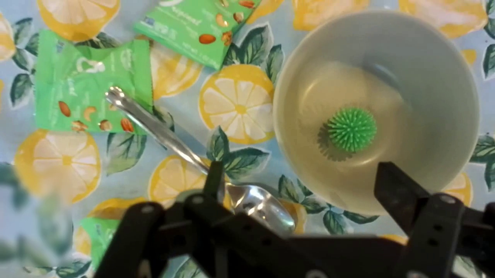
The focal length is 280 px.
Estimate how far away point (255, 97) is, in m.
0.26
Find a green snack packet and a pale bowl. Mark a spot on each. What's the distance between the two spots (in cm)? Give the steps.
Green snack packet: pixel (62, 89), depth ≈ 24.3 cm
Pale bowl: pixel (437, 111), depth ≈ 22.9 cm
Difference in the image plane ≈ 31.3 cm
Depth difference = 24.3 - 22.9 = 1.4 cm
Total distance = √(difference in the image plane² + depth difference²) = √(31.3² + 1.4²) = 31.3 cm
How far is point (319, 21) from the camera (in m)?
0.27
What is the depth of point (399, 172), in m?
0.14
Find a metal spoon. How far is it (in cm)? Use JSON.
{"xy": [175, 146], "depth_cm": 25.9}
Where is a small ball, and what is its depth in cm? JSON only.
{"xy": [352, 129], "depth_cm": 23.8}
